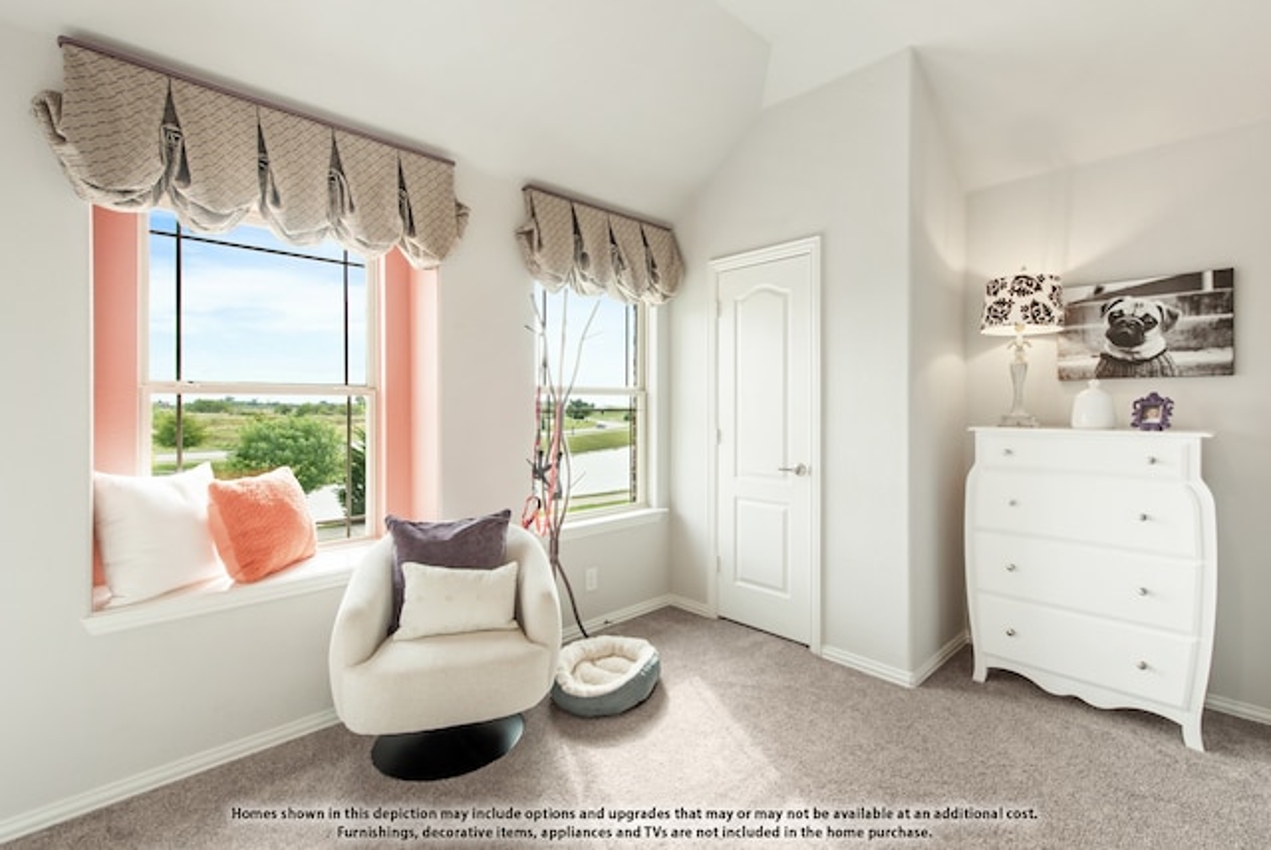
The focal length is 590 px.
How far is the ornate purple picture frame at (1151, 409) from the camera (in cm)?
245.7
